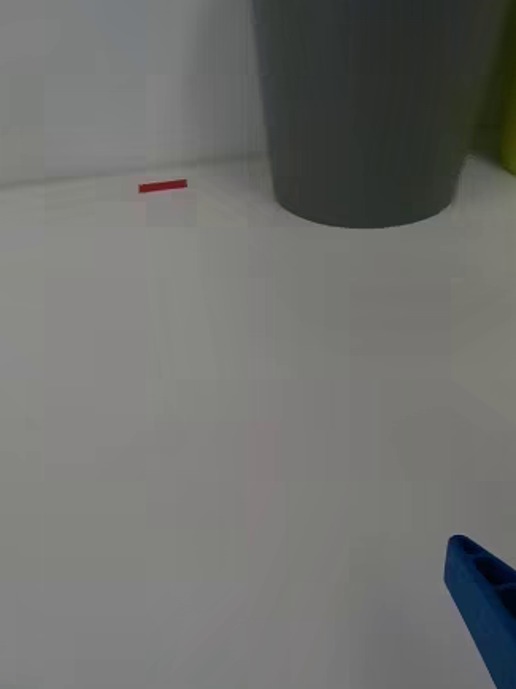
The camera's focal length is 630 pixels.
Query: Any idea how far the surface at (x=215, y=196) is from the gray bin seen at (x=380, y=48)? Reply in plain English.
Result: Straight-line distance, the surface at (x=215, y=196) to the gray bin seen at (x=380, y=48): 0.20 m.
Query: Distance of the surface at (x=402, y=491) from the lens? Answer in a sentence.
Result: From where the picture was taken, the surface at (x=402, y=491) is about 0.29 m away.
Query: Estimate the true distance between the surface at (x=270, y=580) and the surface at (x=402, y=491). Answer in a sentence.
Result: The distance from the surface at (x=270, y=580) to the surface at (x=402, y=491) is 0.08 m.
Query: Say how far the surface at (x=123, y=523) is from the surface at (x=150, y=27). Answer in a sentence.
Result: The direct distance between the surface at (x=123, y=523) and the surface at (x=150, y=27) works out to 0.45 m.
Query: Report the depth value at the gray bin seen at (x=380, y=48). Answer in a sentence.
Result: From the viewpoint of this photo, the gray bin seen at (x=380, y=48) is 0.41 m away.
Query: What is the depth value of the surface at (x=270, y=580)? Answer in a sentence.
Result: The scene depth at the surface at (x=270, y=580) is 0.26 m.
